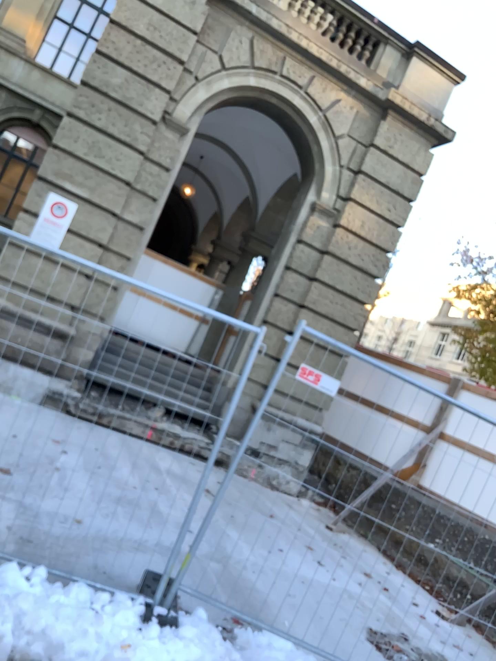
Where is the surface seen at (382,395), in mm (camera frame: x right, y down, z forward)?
(862, 457, 3555)

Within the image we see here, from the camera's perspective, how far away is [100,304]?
3352mm

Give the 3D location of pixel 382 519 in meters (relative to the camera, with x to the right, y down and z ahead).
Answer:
(0.85, 1.24, 3.53)

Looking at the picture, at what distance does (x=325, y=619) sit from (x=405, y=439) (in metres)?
1.53

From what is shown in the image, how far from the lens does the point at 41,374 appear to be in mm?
3350

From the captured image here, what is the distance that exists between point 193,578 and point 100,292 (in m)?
2.33

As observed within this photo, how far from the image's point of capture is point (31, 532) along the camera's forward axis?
4.01 m

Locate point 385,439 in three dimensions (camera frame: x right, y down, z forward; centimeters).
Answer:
(88, 74, 355)

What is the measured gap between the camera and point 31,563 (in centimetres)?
379

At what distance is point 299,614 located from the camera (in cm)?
417

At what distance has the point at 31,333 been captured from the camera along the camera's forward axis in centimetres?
331

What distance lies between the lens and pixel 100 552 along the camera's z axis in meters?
4.14

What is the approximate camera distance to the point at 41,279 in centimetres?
330

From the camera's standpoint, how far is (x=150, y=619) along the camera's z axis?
3.28 m
